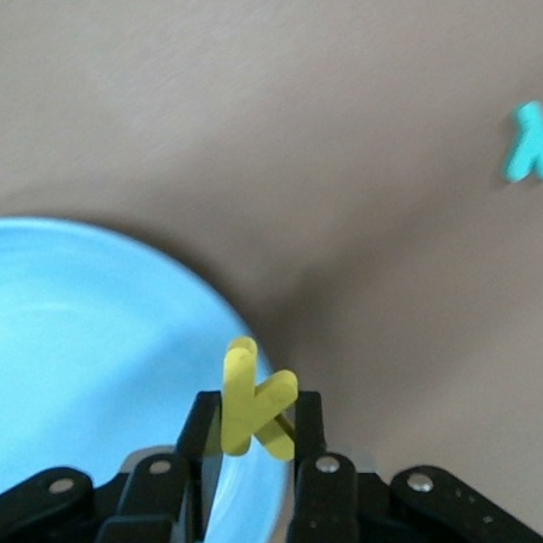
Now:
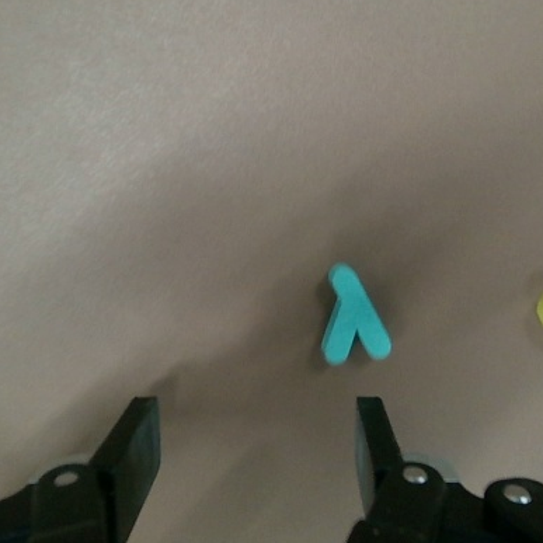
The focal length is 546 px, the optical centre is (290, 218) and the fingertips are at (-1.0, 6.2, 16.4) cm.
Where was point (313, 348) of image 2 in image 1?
[495, 169]
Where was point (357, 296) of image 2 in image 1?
[539, 127]
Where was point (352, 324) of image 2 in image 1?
[533, 150]
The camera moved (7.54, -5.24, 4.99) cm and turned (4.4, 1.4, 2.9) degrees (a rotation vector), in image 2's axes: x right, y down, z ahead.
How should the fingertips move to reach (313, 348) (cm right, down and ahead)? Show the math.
Same point in image 1: (495, 169)
Lens distortion: small
With the camera's turn undone = (495, 169) rotated by (-4.4, -1.4, -2.9) degrees = (477, 201)
Disparity in x = 477 - 313 = 164 px
Pixels from centre = 477 - 290 = 187 px
Depth = (focal length * move right - pixels from centre * move ahead) / disparity = (546 * 7.54 - 187 * 4.99) / 164 = (4116.84 - 933.13) / 164 = 3183.71 / 164 = 19.4 cm
Right of the camera = (x - centre x) * depth / focal length = (313 - 290) * 19.4 / 546 = 0.8 cm
Down from the camera = (y - centre y) * depth / focal length = (348 - 218) * 19.4 / 546 = 4.6 cm
From the fingertips = (right, down, depth) - fingertips = (0.8, 4.6, 19.4) - (-1.0, 6.2, 16.4) = (1.8, -1.6, 3.0) cm
Between the fingers? no
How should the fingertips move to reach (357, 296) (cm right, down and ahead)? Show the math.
Same point in image 1: (539, 127)
Lens distortion: small
With the camera's turn undone = (539, 127) rotated by (-4.4, -1.4, -2.9) degrees = (517, 159)
Disparity in x = 517 - 357 = 160 px
Pixels from centre = 517 - 290 = 227 px
Depth = (focal length * move right - pixels from centre * move ahead) / disparity = (546 * 7.54 - 227 * 4.99) / 160 = (4116.84 - 1132.73) / 160 = 2984.11 / 160 = 18.7 cm
Right of the camera = (x - centre x) * depth / focal length = (357 - 290) * 18.7 / 546 = 2.3 cm
Down from the camera = (y - centre y) * depth / focal length = (296 - 218) * 18.7 / 546 = 2.7 cm
From the fingertips = (right, down, depth) - fingertips = (2.3, 2.7, 18.7) - (-1.0, 6.2, 16.4) = (3.3, -3.5, 2.3) cm
Between the fingers? no
